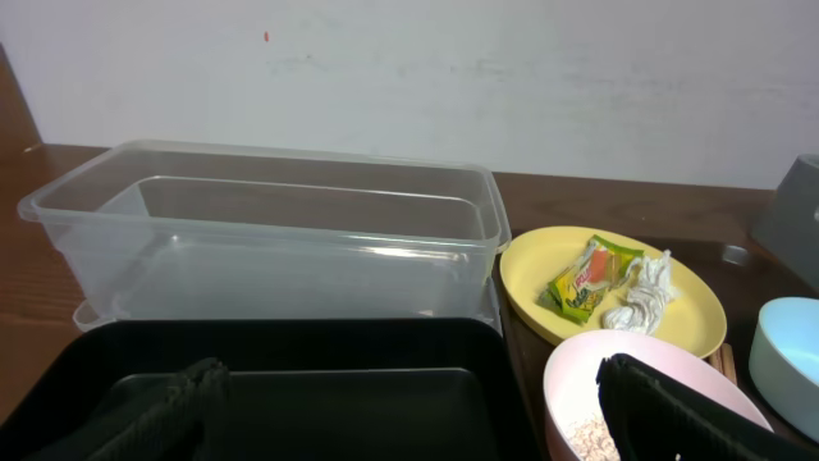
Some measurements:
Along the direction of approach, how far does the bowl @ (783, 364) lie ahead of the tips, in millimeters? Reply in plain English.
The along-axis distance from the fingertips to the bowl @ (783, 364) works out to 129 millimeters.
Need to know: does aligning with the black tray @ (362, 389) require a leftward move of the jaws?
Yes
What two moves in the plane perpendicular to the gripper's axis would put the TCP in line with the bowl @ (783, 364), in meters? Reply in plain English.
The in-plane displacement from the gripper axis to the bowl @ (783, 364) amounts to 0.24 meters to the right and 0.12 meters down.
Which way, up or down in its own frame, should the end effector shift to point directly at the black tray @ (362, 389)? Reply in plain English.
To aim directly at the black tray @ (362, 389), the end effector must shift, in its own frame, down.
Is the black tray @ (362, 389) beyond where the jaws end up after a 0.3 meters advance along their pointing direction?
No
